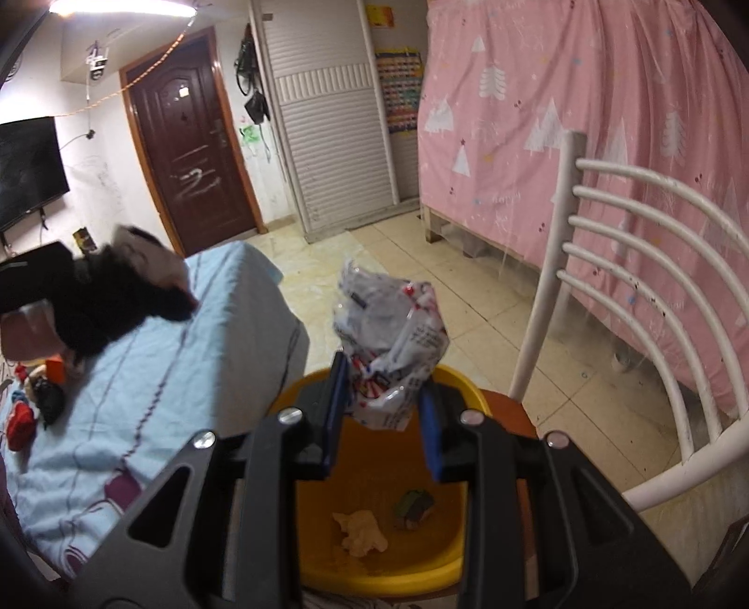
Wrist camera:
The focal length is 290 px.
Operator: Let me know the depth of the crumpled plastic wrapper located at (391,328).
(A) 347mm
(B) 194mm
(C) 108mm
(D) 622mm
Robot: (C) 108mm
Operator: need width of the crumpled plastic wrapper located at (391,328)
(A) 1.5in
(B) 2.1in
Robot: (A) 1.5in
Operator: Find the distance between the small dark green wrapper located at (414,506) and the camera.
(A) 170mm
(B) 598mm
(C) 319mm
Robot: (C) 319mm
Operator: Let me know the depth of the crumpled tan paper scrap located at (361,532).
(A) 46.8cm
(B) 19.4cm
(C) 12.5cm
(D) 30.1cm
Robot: (D) 30.1cm
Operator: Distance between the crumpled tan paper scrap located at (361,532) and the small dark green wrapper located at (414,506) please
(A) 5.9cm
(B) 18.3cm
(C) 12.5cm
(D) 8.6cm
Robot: (D) 8.6cm
